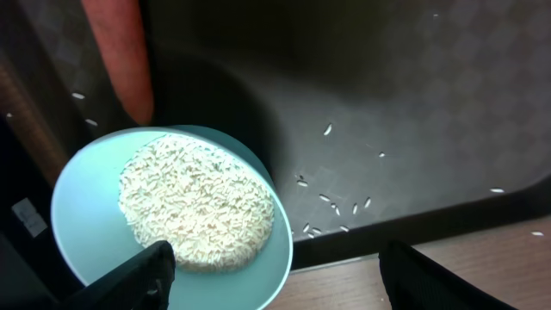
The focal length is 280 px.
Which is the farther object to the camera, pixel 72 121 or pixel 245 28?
pixel 72 121

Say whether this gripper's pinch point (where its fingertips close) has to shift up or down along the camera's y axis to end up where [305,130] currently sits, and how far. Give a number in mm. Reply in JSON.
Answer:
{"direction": "up", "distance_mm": 48}

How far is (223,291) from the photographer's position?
17.0cm

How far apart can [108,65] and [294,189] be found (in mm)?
121

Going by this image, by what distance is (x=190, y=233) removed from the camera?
6.74 inches

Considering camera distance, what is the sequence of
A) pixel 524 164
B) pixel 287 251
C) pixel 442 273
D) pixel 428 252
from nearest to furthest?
pixel 442 273 < pixel 287 251 < pixel 524 164 < pixel 428 252

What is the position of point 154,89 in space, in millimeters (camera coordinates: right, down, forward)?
(-69, -37, 156)

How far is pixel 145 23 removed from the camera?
0.14m

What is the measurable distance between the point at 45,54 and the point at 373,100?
181mm

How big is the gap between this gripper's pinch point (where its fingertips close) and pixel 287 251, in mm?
49

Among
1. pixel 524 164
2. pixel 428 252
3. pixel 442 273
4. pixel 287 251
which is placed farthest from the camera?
pixel 428 252

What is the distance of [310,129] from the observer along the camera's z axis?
0.16 m

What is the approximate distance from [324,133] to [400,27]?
0.07 metres

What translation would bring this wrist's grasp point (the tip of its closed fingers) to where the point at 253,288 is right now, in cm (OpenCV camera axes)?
(-1.3, 4.3, 6.4)

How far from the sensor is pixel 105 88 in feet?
0.51

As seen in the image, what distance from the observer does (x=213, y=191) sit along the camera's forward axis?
0.16m

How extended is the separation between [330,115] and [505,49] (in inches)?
3.68

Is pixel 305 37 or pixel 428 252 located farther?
pixel 428 252

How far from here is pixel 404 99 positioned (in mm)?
152

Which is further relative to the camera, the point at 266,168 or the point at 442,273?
the point at 266,168

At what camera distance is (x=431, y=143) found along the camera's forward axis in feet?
0.52

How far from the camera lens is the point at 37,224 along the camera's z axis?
0.17 m

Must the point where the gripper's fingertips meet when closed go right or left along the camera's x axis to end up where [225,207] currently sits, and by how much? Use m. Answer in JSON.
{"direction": "left", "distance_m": 0.030}

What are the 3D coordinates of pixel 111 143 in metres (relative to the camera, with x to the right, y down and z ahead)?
(-0.076, -0.006, 0.127)

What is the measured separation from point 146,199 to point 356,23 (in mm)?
150

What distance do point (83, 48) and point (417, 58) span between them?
0.582 ft

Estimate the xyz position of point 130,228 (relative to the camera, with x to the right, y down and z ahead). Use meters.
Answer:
(-0.090, 0.045, 0.170)
